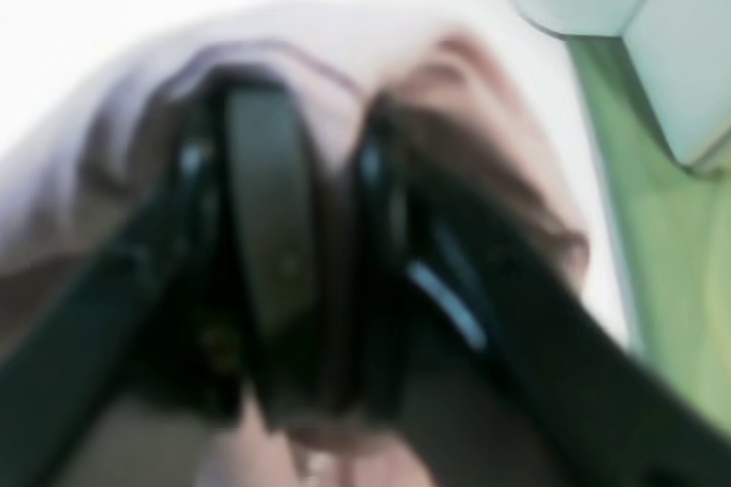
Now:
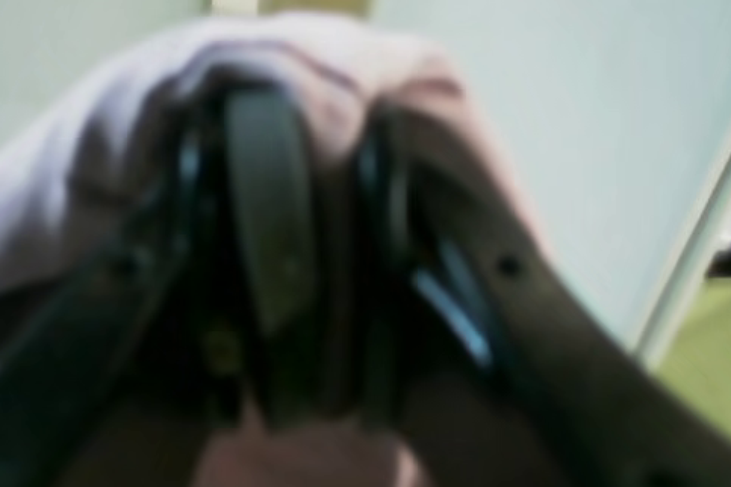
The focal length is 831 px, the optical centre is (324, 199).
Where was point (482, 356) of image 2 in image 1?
on the gripper
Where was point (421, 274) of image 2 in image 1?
on the gripper
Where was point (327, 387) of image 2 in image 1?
on the gripper
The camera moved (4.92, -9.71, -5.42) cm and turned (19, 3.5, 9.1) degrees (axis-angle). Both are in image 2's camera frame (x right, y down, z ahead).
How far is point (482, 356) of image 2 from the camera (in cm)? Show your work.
Match in image 1: it moves with the camera, so can't triangulate
Depth by eye ≈ 7.6 cm
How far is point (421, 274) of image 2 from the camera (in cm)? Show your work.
Match in image 1: it moves with the camera, so can't triangulate
Depth by eye ≈ 8.9 cm
